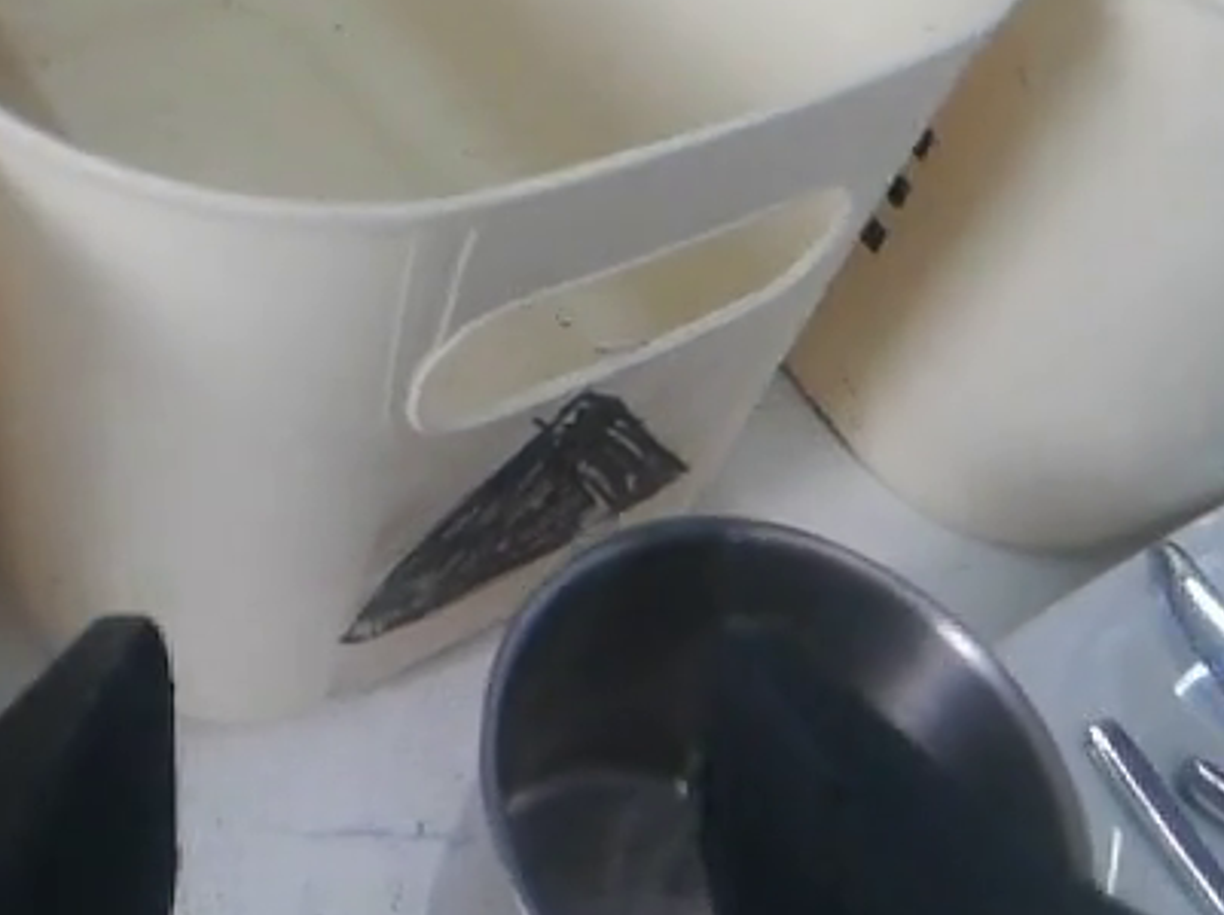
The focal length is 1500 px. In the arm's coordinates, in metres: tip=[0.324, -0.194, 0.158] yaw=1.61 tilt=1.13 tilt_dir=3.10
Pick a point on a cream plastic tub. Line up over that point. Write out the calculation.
Cream plastic tub: at (395, 71)
Spot straight below the gripper: below the picture
Error right in the picture ~ 0.016 m
Error up in the picture ~ 0.273 m
Picture right, in the arm's axes = (cos(yaw), sin(yaw)) = (cos(1.61), sin(1.61)) = (-0.039, 0.999)
Picture up, in the arm's axes = (-sin(yaw), cos(yaw)) = (-0.999, -0.039)
Move = error right * picture right + error up * picture up = 0.016 * (-0.039, 0.999) + 0.273 * (-0.999, -0.039) = (-0.273, 0.005) m
New position = tip + move = (0.324, -0.194) + (-0.273, 0.005) = (0.051, -0.189) m
Distance to move = sqrt((-0.273)**2 + 0.005**2) = 0.273 m
Already lined up (within 0.02 m)? 0.273 >= 0.02, so no
